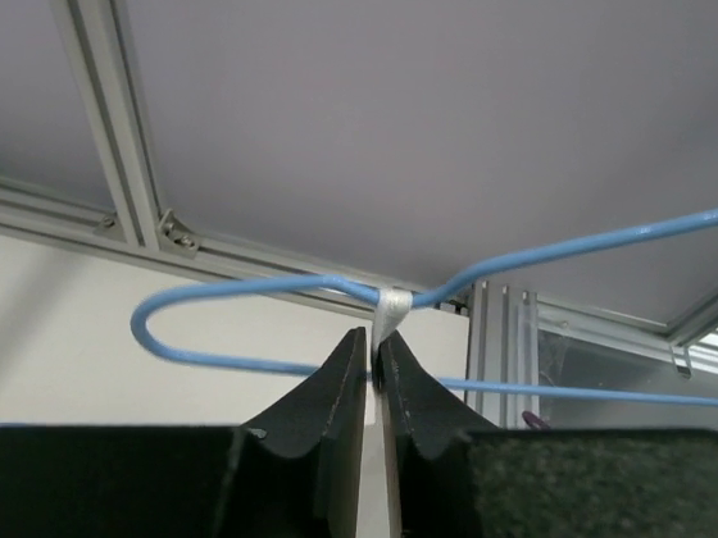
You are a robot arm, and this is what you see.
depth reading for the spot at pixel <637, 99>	17.4 in
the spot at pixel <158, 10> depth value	18.8 in
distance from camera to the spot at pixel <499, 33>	16.6 in
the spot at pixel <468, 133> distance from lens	19.9 in
